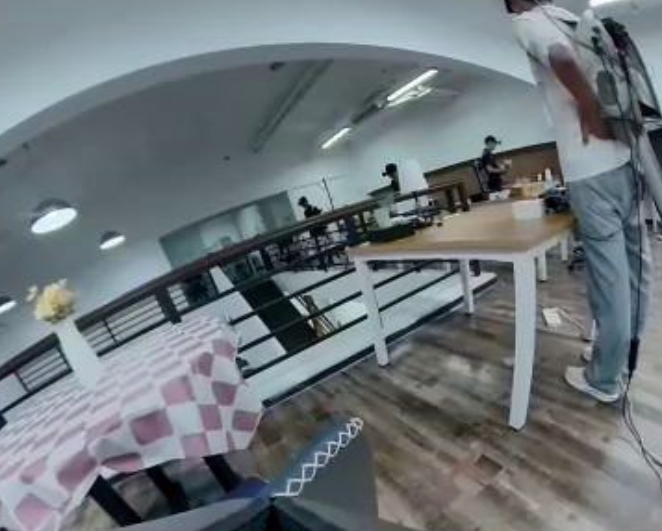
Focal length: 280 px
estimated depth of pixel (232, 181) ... 5855 millimetres.
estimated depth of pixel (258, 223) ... 6059 millimetres.
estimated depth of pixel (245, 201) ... 5963 millimetres.
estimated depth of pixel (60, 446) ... 312 millimetres.
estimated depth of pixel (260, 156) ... 6111 millimetres.
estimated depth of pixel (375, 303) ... 1654 millimetres.
